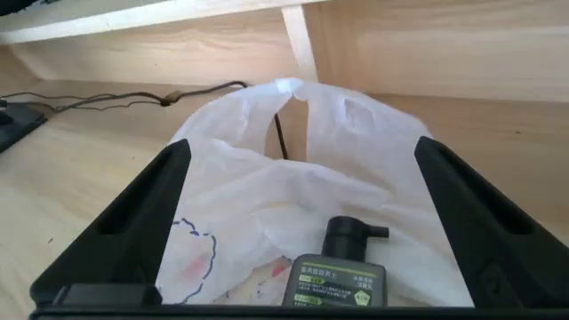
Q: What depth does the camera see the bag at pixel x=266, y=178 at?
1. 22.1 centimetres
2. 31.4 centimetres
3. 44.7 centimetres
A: 1.
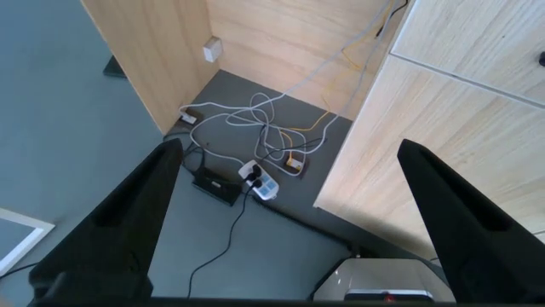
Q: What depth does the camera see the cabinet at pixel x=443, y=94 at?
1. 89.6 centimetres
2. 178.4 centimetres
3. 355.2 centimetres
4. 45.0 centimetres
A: 4.
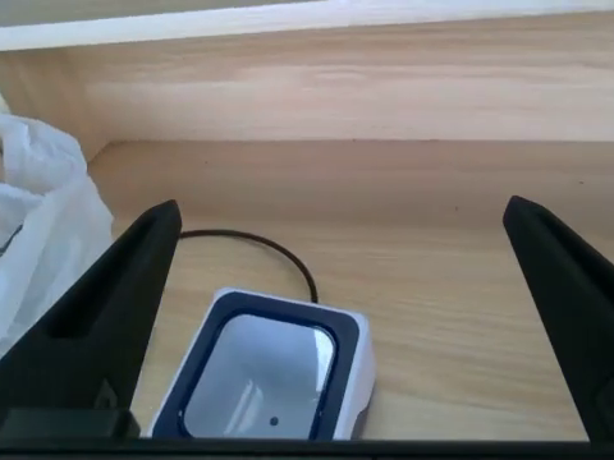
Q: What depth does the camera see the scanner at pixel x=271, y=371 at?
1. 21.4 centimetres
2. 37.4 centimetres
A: 1.
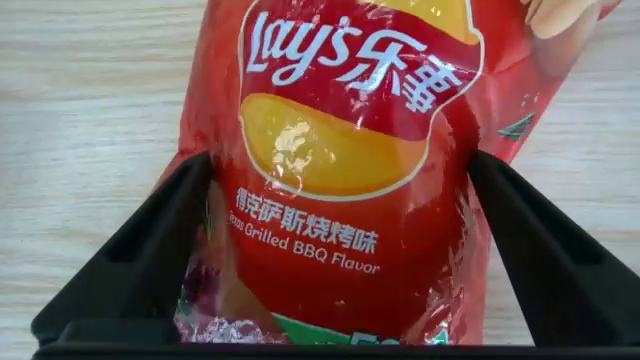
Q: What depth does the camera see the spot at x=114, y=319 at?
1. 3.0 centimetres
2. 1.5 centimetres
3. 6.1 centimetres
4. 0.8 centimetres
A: 3.
